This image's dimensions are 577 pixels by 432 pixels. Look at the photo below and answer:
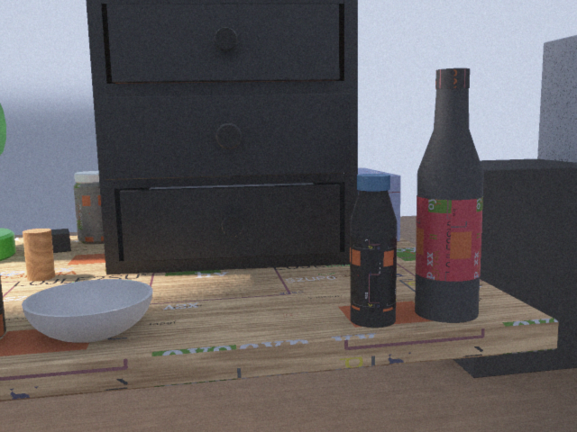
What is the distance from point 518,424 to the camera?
5.666 ft

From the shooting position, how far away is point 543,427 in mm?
1704

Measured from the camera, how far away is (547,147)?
2.321 m

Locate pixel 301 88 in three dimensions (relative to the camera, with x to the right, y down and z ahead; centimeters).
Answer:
(1.6, -15.9, 69.8)

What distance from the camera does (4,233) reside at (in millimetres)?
818

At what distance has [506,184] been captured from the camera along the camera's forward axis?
1.938 m

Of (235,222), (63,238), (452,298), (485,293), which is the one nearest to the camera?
(452,298)

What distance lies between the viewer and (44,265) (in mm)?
689

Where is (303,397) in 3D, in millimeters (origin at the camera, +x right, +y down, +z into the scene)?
(51, 623, 1923)

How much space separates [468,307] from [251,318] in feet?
0.671

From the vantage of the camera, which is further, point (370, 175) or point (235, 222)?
point (235, 222)

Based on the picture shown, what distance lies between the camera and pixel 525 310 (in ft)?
1.799

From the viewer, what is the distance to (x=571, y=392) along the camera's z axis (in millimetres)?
1919

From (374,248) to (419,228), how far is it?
0.190 feet

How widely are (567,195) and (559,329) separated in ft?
1.636

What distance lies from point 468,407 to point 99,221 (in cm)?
143.7

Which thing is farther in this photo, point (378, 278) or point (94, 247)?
point (94, 247)
